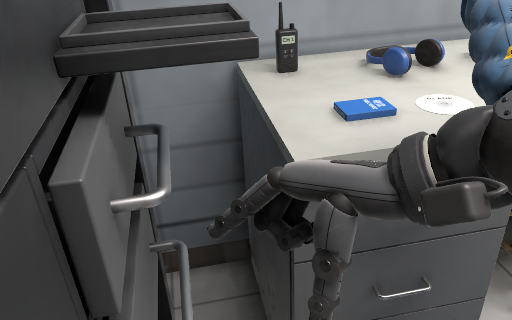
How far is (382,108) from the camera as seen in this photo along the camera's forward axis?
2.891ft

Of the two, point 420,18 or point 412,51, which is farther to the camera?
point 420,18

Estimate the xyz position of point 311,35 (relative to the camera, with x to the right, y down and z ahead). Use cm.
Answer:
(16.9, -38.0, 130.2)

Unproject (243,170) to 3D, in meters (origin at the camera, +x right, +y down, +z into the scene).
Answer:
(-0.043, 0.036, 1.477)

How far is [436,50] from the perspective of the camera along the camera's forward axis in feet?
3.67

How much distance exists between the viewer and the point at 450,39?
139.9cm

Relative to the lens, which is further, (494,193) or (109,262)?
(109,262)

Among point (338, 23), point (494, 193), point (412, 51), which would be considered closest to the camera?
point (494, 193)

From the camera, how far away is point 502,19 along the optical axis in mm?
318

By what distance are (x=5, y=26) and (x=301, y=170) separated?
0.21 m

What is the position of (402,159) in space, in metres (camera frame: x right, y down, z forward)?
(0.095, 0.000, 0.278)

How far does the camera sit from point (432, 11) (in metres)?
1.34

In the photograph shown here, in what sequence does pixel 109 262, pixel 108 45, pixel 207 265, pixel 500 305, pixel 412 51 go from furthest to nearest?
pixel 207 265, pixel 500 305, pixel 412 51, pixel 108 45, pixel 109 262

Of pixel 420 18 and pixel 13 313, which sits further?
pixel 420 18

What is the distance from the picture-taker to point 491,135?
0.806ft

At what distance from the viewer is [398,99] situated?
965 mm

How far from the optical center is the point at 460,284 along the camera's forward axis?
1.02m

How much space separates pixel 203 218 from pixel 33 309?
4.478 ft

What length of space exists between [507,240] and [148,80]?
4.889ft

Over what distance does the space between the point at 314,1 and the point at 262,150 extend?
0.51 metres

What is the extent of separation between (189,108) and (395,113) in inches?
26.56

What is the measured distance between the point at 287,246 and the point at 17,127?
228 millimetres

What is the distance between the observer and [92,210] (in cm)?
22.8
